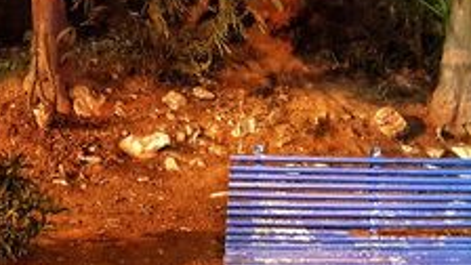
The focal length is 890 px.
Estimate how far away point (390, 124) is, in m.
8.414
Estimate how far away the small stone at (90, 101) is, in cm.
778.5
